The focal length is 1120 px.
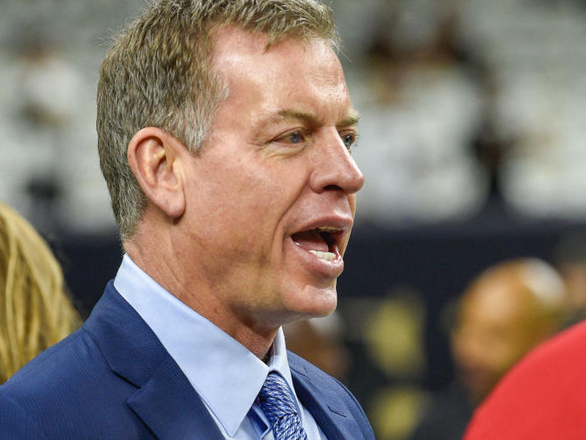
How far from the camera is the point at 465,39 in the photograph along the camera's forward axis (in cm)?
1078

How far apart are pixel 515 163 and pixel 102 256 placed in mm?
3904

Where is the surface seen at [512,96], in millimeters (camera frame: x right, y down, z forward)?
(2169, -1222, 10962)

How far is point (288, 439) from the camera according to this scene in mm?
1718

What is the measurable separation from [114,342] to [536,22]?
1132 centimetres

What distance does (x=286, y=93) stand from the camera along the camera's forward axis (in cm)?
171

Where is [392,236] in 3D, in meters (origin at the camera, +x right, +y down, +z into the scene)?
(0.62, 0.10, 6.90)

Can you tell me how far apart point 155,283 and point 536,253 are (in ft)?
17.9

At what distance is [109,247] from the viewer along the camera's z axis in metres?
6.67

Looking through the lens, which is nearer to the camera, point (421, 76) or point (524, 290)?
point (524, 290)

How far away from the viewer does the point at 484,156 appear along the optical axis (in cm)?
844

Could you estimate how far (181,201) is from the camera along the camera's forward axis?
172cm

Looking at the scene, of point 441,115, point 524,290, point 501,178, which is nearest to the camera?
point 524,290

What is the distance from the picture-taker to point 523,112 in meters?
10.6

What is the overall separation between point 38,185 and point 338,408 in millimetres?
6788

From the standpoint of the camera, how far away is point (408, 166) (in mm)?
8664

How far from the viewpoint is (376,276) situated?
6.79m

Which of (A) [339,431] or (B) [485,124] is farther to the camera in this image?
(B) [485,124]

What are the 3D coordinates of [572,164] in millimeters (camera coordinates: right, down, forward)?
(2740, -541, 10864)

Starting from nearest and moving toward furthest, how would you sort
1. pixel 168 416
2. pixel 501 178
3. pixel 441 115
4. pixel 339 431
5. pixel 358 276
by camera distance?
pixel 168 416 < pixel 339 431 < pixel 358 276 < pixel 501 178 < pixel 441 115

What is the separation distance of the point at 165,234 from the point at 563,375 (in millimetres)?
730

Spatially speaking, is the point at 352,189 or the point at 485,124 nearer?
the point at 352,189

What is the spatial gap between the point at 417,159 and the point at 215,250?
715cm
